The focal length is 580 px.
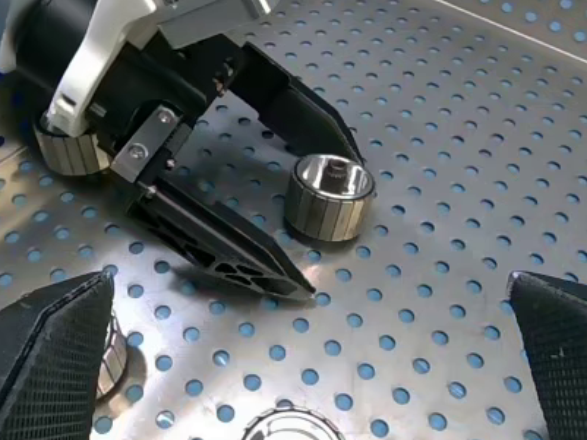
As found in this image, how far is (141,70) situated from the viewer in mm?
194

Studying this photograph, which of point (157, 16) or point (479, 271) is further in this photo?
point (479, 271)

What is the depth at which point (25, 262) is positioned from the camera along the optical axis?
0.750 ft

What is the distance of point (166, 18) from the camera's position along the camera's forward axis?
0.573 ft

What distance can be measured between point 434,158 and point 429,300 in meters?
0.082

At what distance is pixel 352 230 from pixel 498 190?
8.4 cm

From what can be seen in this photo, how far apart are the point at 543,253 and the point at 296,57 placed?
167 mm

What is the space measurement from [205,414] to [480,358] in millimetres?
107

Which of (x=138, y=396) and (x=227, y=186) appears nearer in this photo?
(x=138, y=396)

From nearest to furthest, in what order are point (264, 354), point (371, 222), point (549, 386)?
point (549, 386), point (264, 354), point (371, 222)

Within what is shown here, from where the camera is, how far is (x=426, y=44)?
35.0 cm

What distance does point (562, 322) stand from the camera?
0.089 metres

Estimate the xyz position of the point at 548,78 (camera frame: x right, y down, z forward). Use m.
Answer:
(0.144, -0.081, 0.340)

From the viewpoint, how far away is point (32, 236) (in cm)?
23.7

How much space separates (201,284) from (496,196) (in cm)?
14.5

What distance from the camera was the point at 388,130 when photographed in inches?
11.87

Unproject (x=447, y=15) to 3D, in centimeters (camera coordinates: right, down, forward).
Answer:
(9.6, -12.9, 37.1)

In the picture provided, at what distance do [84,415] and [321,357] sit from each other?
145 millimetres

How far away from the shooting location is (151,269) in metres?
0.234

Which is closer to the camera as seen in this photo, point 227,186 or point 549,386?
point 549,386

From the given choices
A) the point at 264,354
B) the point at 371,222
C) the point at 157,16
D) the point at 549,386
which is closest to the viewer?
the point at 549,386

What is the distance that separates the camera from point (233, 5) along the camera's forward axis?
16.7 cm

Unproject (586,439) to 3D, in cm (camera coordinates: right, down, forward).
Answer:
(4.0, 3.0, 8.2)
